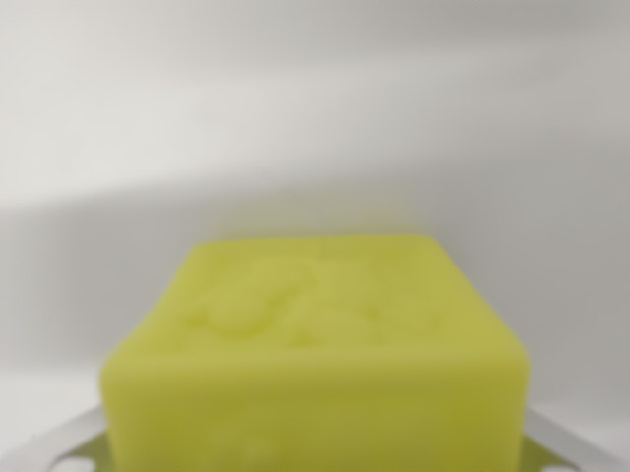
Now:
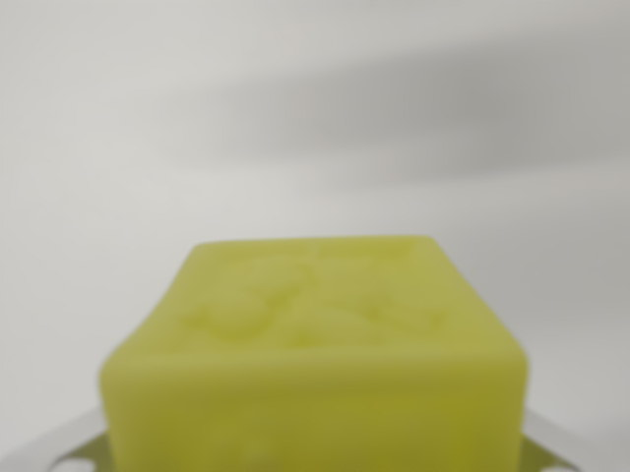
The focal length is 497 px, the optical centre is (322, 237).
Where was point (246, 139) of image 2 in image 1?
[95, 236]
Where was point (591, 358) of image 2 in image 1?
out of view
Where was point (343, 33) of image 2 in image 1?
out of view
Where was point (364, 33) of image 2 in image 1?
out of view
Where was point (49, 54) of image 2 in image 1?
out of view
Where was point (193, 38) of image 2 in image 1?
out of view
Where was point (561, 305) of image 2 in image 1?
out of view
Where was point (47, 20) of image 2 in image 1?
out of view
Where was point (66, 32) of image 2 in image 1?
out of view
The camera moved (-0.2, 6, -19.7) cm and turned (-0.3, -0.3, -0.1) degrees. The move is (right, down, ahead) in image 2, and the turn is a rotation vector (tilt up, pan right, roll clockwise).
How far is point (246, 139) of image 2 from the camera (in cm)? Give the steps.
Match in image 1: (95, 236)
Lens distortion: small
Without the rotation = (95, 236) rotated by (0.3, 0.3, 0.1) degrees = (98, 233)
Parallax in x = 98 - 246 = -148 px
Pixels from centre = 98 - 322 = -224 px
Depth = (focal length * move right - pixels from centre * move ahead) / parallax = (497 * (-0.2) - (-224) * (-19.7)) / (-148) = (-99.4 - 4412.8) / (-148) = -4512.2 / (-148) = 30.5 cm
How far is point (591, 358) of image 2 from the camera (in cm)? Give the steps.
Match in image 1: out of view, so can't triangulate
Depth by eye ≈ 33.6 cm
